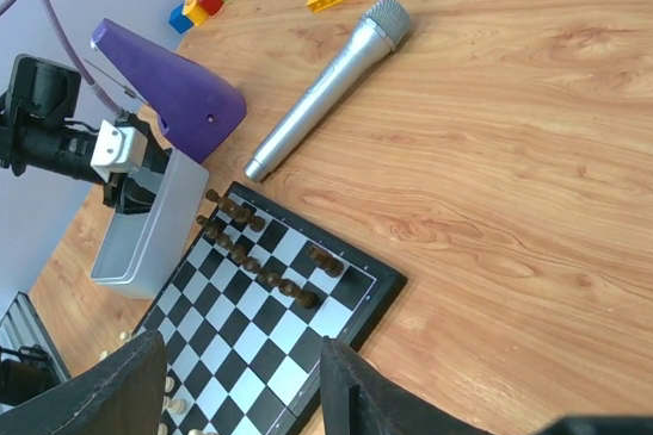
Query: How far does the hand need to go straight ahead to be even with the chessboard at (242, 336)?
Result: approximately 19.3cm
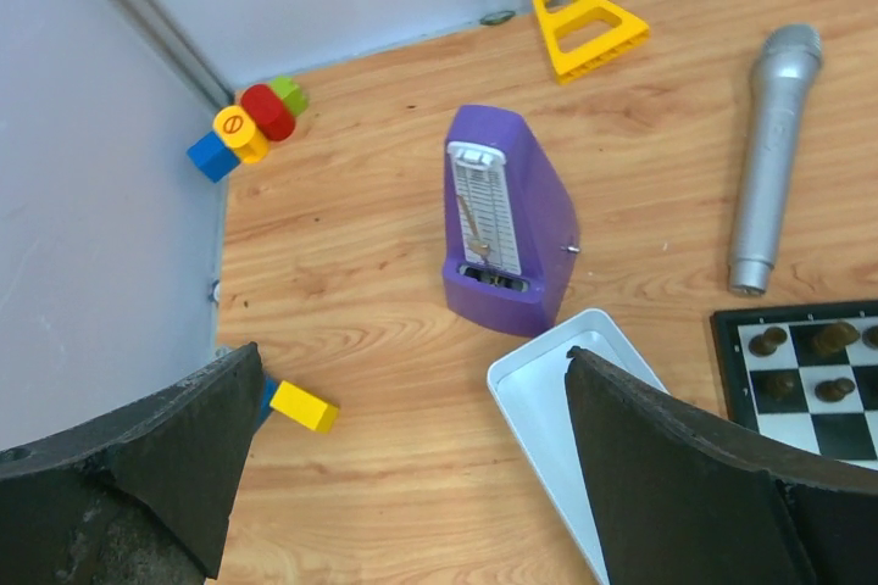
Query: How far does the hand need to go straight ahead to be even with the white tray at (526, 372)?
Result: approximately 14.3cm
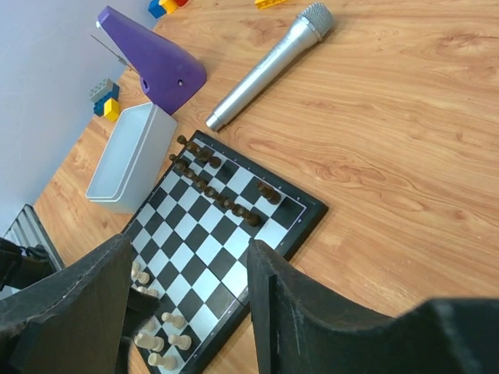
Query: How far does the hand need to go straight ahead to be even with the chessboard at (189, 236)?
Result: approximately 21.4cm
